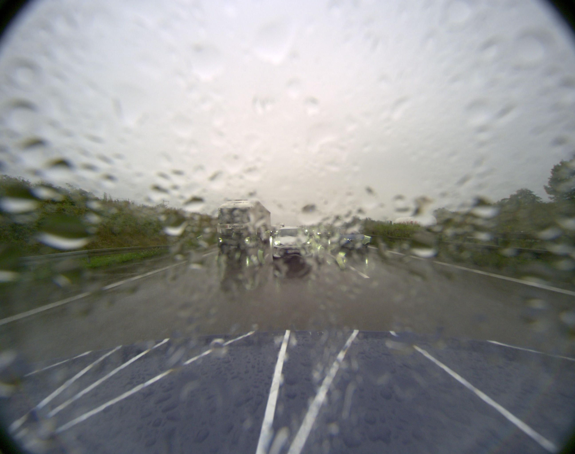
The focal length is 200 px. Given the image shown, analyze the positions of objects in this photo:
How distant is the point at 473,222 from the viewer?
36581 mm

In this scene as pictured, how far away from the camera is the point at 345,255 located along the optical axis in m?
13.3

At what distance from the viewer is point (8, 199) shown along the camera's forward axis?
10.00 meters

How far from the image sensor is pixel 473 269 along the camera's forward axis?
289 inches

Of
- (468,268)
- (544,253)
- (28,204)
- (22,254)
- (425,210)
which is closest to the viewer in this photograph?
(544,253)

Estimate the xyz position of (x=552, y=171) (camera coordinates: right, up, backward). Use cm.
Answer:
(5235, 1144, -4003)

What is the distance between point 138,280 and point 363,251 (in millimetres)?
11827

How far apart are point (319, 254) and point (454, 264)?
20.4 feet

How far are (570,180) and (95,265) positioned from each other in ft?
219

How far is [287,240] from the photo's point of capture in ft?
31.6

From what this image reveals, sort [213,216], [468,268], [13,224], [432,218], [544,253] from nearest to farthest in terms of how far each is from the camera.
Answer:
[544,253] < [468,268] < [13,224] < [432,218] < [213,216]

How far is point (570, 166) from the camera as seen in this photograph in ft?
121

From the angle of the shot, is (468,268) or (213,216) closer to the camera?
(468,268)

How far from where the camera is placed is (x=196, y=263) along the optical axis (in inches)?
408

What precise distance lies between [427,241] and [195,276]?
1295 centimetres

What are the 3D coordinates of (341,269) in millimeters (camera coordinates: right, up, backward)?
(2023, -1546, -7713)

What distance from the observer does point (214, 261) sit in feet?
35.3

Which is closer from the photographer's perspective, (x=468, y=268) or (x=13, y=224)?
(x=468, y=268)

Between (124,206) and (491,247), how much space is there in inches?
1160

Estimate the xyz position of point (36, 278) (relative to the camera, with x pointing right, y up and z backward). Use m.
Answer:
(-9.08, -1.78, -7.27)

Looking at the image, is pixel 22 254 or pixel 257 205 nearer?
pixel 22 254

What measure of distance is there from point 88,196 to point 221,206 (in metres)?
13.6

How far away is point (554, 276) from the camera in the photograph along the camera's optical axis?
519 cm
